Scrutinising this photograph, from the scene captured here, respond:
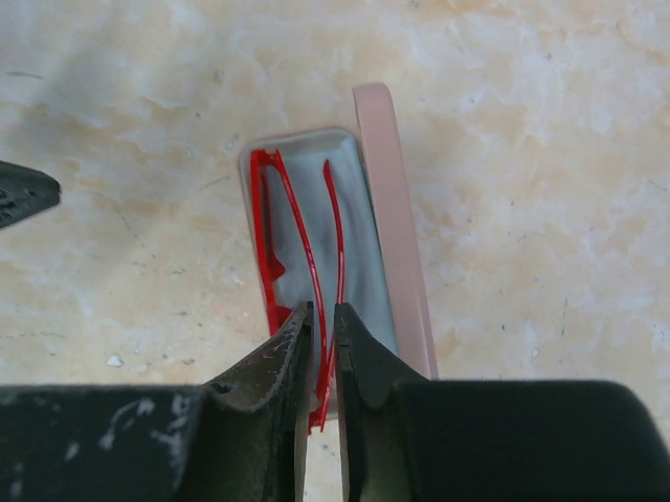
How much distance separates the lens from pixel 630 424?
0.032 meters

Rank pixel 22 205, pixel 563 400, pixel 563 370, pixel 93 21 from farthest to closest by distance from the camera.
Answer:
1. pixel 563 370
2. pixel 93 21
3. pixel 22 205
4. pixel 563 400

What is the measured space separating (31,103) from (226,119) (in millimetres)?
110

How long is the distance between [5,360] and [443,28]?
0.322 m

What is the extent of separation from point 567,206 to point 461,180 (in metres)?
0.069

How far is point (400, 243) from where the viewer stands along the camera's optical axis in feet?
0.526

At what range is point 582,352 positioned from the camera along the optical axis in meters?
0.254

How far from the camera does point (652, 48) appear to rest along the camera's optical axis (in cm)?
24.7

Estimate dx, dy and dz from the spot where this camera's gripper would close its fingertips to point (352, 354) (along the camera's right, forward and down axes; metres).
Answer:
(0.008, -0.054, 0.003)

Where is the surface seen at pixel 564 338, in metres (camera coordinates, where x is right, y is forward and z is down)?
(0.143, 0.253, 0.052)

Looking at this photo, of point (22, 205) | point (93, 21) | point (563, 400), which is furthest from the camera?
point (93, 21)

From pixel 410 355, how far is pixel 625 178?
19.4cm

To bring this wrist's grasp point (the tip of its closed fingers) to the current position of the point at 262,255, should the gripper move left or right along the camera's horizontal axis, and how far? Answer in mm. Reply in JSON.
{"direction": "left", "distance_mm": 36}

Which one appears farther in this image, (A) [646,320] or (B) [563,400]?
(A) [646,320]

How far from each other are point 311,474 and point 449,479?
250mm

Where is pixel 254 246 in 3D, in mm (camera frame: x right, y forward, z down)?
(-46, 235, -5)

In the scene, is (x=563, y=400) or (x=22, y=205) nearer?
(x=563, y=400)

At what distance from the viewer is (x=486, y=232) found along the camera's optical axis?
247 mm

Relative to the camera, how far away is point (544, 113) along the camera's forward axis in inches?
9.68

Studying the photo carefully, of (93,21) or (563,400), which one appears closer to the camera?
(563,400)

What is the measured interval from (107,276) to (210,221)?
0.068 meters

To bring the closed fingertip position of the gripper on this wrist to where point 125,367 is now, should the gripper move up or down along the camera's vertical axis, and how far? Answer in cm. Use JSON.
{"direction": "down", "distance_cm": 4.7}

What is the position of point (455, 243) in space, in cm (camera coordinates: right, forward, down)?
(7.3, 24.7, -0.7)

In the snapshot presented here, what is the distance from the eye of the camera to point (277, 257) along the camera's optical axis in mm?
230

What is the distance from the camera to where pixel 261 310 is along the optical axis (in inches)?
9.54

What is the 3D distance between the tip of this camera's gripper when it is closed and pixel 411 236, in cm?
4.5

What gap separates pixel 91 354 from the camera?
0.784ft
